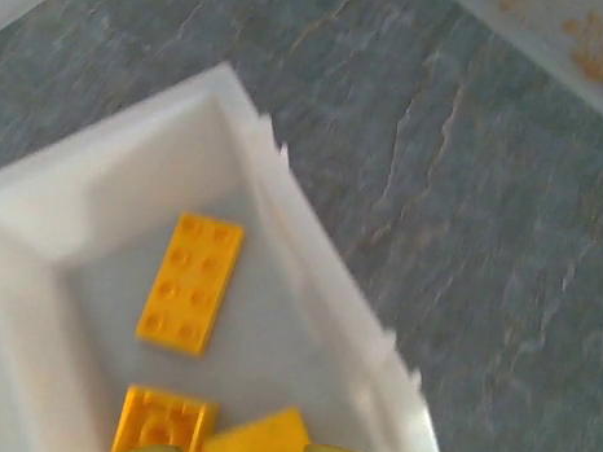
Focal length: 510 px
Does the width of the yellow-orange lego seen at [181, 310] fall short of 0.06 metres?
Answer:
Yes.
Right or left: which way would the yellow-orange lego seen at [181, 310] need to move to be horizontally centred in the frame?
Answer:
right
